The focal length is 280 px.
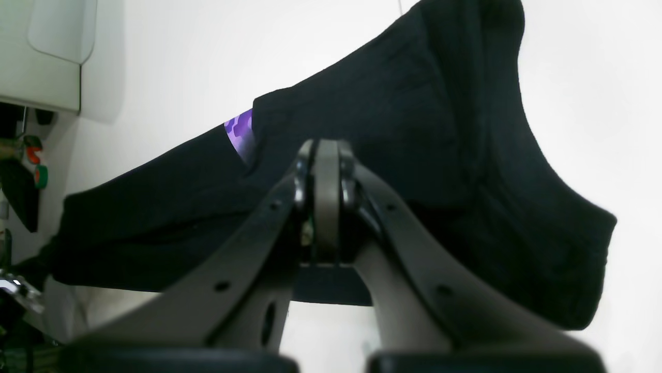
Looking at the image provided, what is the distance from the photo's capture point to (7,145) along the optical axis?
72.2 cm

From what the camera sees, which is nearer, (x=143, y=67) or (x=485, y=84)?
(x=485, y=84)

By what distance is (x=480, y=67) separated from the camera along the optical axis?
6.55 inches

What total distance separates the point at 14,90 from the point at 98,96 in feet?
0.37

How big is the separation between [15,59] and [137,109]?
0.789ft

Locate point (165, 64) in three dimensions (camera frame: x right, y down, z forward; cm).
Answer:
(-24.5, -18.0, 41.5)

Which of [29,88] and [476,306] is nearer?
[476,306]

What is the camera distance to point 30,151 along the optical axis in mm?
662

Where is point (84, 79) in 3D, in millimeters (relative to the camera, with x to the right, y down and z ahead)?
(-484, -210, 549)

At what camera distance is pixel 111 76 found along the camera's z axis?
49.5 centimetres

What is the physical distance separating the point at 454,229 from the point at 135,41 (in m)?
0.56

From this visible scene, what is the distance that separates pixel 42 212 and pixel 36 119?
0.23 metres

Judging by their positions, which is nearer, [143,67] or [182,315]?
[182,315]

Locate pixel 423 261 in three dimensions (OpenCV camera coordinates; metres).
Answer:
(0.021, 0.017, 0.065)

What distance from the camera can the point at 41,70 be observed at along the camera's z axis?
1.612 ft

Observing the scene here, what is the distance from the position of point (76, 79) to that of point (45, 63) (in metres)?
0.05

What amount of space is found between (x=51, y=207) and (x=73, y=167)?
5.50 inches

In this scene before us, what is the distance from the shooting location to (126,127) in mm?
462

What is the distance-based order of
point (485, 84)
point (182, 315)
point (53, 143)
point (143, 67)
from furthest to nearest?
point (53, 143) > point (143, 67) > point (485, 84) > point (182, 315)

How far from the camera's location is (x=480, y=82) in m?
0.17

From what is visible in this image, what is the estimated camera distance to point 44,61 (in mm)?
496

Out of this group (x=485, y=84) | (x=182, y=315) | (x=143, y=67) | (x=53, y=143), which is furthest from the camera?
(x=53, y=143)

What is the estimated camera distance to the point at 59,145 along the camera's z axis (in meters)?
0.60
